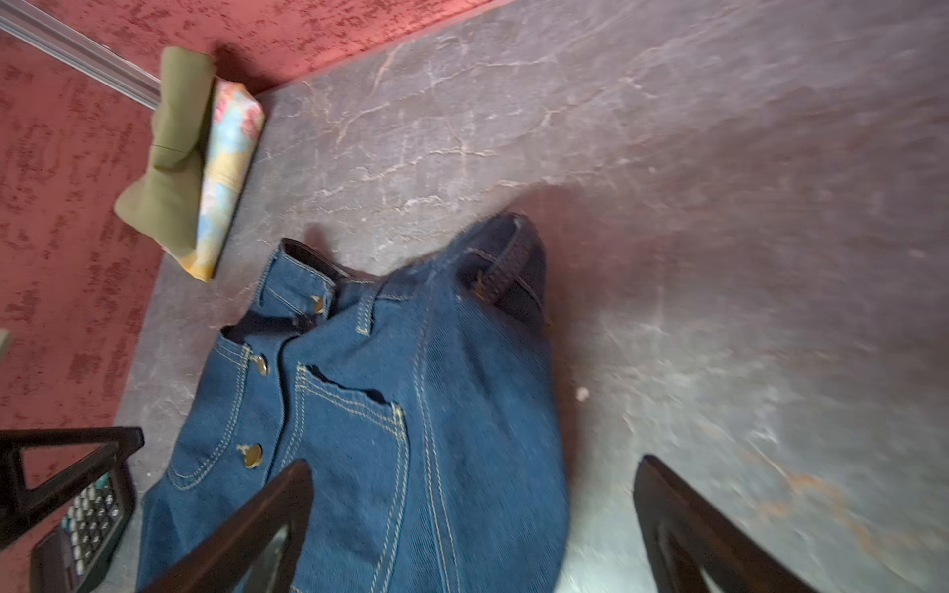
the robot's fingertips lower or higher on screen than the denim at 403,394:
lower
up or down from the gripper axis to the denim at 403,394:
down
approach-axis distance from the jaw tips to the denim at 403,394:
8 cm
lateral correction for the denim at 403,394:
left
